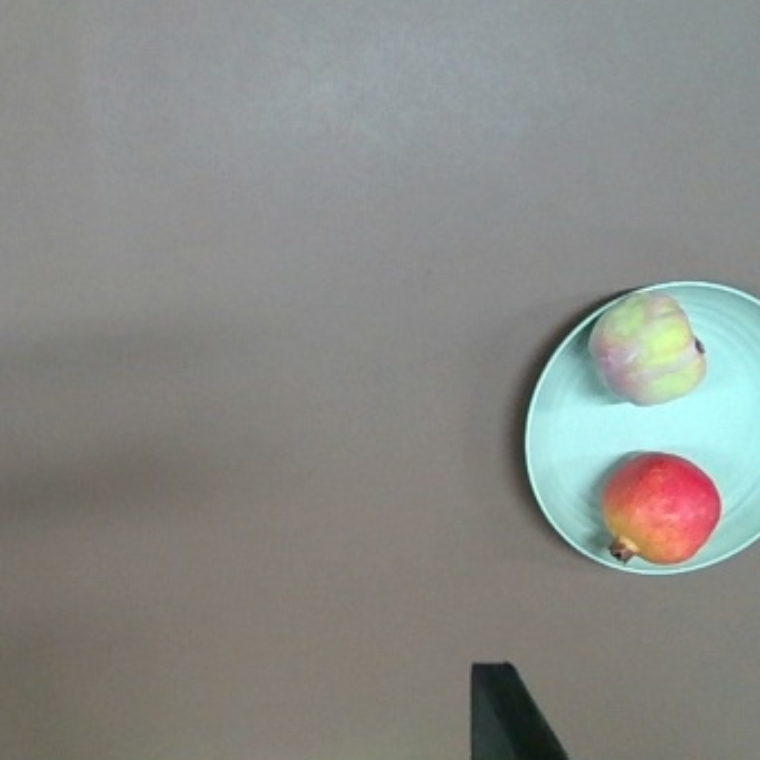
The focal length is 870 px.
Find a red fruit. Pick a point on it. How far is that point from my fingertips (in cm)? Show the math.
Where the fingertips would meet: at (216, 680), depth ≈ 16.4 cm
Red fruit: at (658, 501), depth ≈ 59.9 cm
Forward = object depth - fingertip depth = 59.9 - 16.4 = 43.5 cm
Right of the fingertips ≈ 27.8 cm
Down from the fingertips ≈ 3.5 cm
Straight-line distance = √(forward² + right² + down²) = √(43.5² + 27.8² + 3.5²) = 51.7 cm
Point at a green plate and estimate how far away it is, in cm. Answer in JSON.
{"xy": [747, 428], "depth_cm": 65.6}
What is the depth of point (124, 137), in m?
0.601
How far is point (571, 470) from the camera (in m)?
0.657
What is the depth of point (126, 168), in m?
0.606
